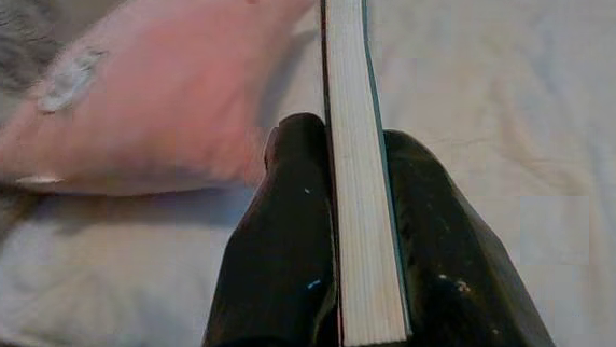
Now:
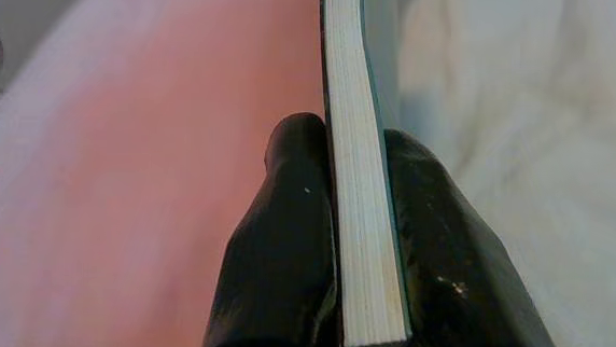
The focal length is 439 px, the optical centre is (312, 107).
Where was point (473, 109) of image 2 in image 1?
hidden
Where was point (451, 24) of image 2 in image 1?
hidden
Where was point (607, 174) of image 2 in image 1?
hidden
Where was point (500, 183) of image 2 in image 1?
hidden
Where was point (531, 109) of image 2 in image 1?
hidden
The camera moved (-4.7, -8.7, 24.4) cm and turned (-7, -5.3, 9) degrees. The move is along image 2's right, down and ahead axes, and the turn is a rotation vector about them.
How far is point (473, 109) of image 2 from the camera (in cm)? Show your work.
Same point in image 1: hidden, so can't triangulate
Depth by eye ≈ 27.5 cm
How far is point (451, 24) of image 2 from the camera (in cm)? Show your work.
Same point in image 1: hidden, so can't triangulate
Depth by eye ≈ 34.8 cm
